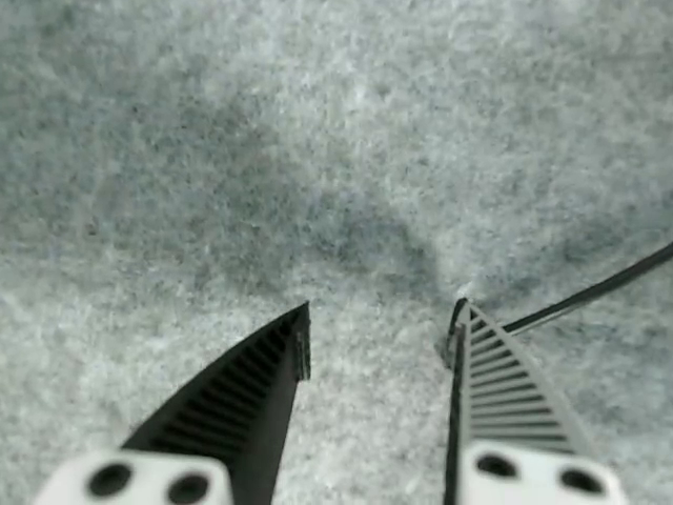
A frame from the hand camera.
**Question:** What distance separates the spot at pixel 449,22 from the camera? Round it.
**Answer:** Roughly 4 inches

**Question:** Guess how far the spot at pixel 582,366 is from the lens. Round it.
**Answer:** Roughly 5 inches

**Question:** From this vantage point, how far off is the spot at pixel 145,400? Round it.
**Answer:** Roughly 5 inches

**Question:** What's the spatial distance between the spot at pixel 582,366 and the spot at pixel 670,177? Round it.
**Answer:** Roughly 2 inches

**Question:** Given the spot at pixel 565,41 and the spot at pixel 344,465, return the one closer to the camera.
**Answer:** The spot at pixel 565,41

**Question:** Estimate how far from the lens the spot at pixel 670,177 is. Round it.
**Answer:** Roughly 5 inches

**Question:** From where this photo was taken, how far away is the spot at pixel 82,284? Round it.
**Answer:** Roughly 5 inches

